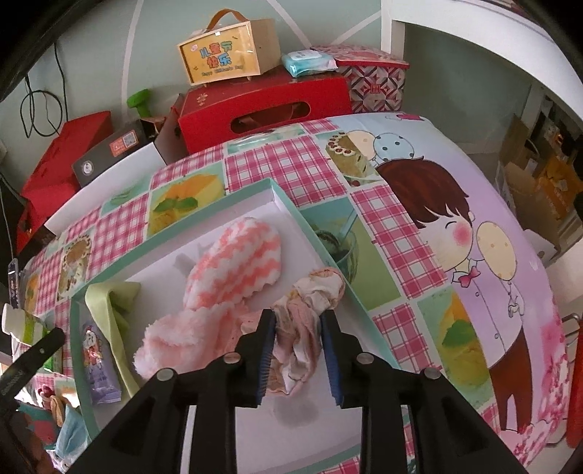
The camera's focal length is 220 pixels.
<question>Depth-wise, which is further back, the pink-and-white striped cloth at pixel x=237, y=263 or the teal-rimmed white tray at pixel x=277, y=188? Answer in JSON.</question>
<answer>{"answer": "teal-rimmed white tray"}</answer>
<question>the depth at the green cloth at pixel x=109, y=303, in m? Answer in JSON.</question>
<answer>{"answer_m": 0.133}</answer>
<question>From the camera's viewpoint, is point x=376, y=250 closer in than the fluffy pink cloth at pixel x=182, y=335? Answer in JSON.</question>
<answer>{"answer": false}</answer>
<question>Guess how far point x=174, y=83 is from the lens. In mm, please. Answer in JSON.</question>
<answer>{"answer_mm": 403}</answer>
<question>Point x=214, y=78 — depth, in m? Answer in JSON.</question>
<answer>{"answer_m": 0.356}</answer>
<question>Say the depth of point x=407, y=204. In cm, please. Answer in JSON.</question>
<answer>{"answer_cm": 20.6}</answer>
